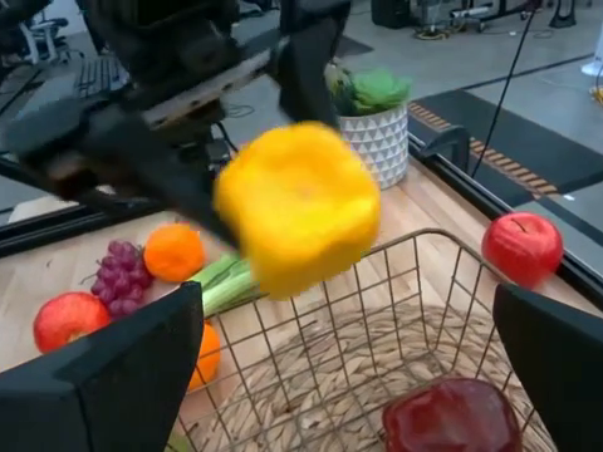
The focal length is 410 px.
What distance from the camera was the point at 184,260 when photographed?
517 mm

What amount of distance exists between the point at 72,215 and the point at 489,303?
0.654 m

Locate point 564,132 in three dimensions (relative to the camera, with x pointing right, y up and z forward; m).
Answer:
(1.543, 0.549, 2.309)

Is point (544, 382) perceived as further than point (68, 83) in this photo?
No

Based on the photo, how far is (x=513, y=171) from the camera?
2058 mm

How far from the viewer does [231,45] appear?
21.7 cm

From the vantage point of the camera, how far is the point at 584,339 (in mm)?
74

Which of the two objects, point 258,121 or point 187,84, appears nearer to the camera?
point 187,84

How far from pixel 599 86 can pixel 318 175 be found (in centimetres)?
339.9

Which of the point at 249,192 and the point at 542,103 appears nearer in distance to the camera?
the point at 249,192

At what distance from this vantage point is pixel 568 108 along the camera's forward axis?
2.538 metres

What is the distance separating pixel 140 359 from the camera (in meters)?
0.074

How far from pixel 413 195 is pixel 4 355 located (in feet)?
1.881

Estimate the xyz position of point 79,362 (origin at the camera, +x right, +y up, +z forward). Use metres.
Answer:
(-0.034, -0.021, 0.064)

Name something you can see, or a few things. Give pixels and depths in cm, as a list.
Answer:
- dark red apple [452,421]: 26.7 cm

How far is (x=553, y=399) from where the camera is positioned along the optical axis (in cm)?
8.3

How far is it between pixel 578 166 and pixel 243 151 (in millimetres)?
2338

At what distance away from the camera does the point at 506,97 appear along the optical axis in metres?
2.829
